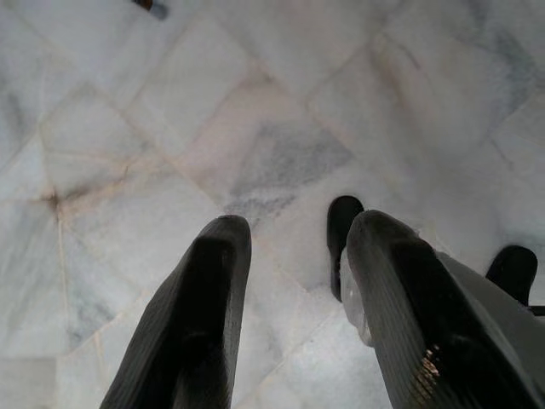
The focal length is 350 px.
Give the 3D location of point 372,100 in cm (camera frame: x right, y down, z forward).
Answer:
(18.3, -19.3, 64.9)

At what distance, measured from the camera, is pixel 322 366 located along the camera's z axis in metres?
0.659

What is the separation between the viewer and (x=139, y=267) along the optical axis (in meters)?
0.684

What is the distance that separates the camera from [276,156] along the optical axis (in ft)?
2.167

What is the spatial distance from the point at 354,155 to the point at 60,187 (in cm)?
58.5

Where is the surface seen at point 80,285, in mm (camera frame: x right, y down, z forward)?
(-390, 164, 693)

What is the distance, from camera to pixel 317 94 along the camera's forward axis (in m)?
0.655

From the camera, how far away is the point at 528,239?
2.085 ft

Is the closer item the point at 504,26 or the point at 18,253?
the point at 504,26

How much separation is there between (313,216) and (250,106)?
0.786 feet

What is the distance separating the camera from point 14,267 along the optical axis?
0.708 meters

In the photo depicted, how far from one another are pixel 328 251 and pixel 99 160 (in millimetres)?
484

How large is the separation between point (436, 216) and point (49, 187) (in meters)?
0.760

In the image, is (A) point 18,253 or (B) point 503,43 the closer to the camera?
(B) point 503,43

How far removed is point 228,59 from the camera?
0.665m

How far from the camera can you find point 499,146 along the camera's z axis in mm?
636

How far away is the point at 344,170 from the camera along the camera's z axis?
65.4 centimetres

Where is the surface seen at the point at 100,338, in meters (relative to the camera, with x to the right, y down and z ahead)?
(-0.348, 0.271, 0.690)

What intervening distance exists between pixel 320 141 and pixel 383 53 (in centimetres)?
20.2

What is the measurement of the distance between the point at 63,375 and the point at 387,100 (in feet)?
2.737

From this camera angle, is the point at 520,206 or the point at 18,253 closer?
the point at 520,206
